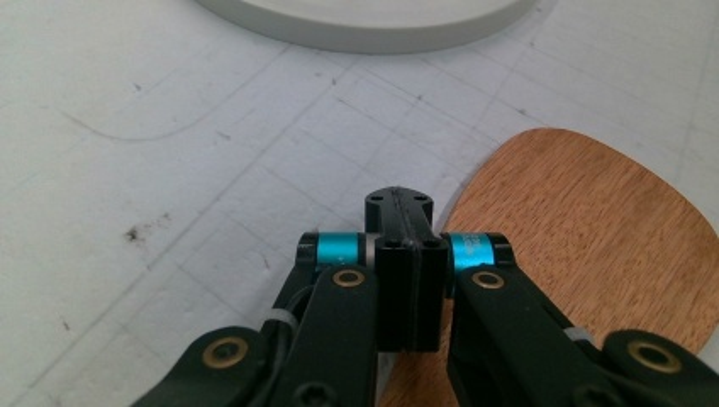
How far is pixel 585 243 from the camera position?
0.337 ft

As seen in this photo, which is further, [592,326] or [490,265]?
[592,326]

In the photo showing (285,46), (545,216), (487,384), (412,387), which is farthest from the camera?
(285,46)

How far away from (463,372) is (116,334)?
0.087 metres

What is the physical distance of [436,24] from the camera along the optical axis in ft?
0.472

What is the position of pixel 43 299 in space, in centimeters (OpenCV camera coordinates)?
(-8.4, 2.5, 9.7)

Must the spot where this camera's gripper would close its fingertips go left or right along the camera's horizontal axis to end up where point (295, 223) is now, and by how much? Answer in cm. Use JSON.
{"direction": "left", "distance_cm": 2.9}

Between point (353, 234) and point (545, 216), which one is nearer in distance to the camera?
point (353, 234)

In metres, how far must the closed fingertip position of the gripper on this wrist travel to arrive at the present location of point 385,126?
0.040

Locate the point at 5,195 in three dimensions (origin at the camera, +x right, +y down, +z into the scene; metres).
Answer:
(-0.106, -0.002, 0.109)

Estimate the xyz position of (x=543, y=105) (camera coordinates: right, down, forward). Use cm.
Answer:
(7.3, -3.9, 14.5)

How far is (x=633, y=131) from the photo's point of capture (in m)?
0.143

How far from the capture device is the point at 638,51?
0.545 ft

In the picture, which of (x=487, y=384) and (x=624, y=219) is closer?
(x=487, y=384)

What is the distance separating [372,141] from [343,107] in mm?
18

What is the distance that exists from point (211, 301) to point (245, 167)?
4.4 centimetres

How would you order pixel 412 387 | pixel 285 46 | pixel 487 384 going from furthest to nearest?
pixel 285 46 → pixel 412 387 → pixel 487 384

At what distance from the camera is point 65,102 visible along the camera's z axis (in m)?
0.126

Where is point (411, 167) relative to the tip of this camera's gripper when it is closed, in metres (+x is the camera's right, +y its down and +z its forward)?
(0.008, -0.020, 0.013)

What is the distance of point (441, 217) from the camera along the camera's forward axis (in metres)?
0.105

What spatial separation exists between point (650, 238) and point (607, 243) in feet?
0.045

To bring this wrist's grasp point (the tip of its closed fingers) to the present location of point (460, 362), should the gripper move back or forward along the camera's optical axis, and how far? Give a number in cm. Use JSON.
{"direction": "back", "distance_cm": 4.5}

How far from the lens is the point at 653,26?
0.176m

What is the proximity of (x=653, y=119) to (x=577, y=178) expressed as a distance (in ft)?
0.210

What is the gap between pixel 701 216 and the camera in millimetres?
115

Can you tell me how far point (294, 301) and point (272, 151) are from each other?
69 mm

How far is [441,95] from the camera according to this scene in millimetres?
142
